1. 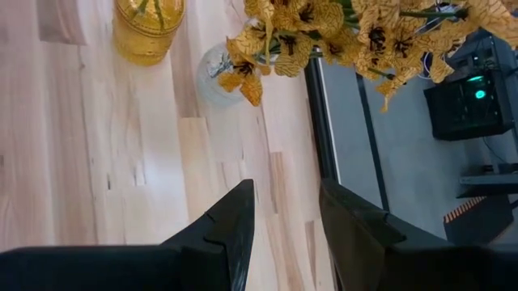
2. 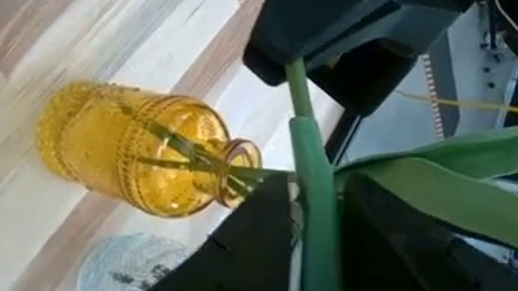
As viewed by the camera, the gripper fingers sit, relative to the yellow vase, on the right.
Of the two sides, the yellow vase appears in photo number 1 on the left.
